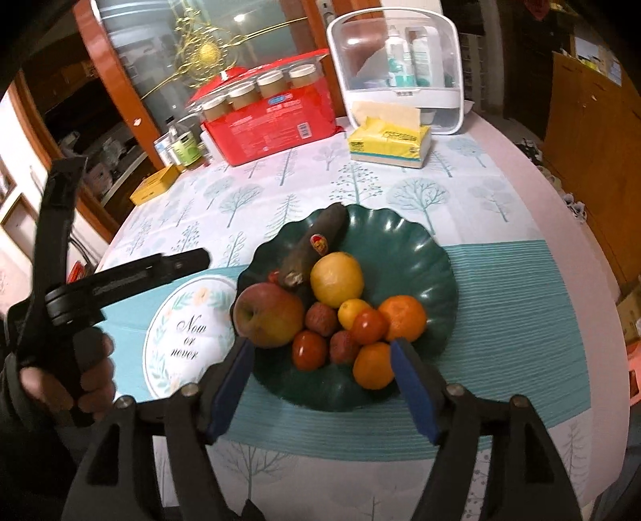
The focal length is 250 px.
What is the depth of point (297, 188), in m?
0.412
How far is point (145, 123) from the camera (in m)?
0.571
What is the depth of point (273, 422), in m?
0.207
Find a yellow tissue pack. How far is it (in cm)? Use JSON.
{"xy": [377, 142], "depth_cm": 36.5}
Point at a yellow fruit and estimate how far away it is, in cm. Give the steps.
Pixel: (337, 281)
Edges: (313, 291), (360, 267)
Span in pixels = √((360 − 313)² + (291 − 267)²) = 53 px
True span ≈ 5.0 cm
Depth = focal length × true span ÷ span in pixels = 250 × 5.0 ÷ 53 = 23.6 cm
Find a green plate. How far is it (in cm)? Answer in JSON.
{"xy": [399, 257], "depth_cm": 26.9}
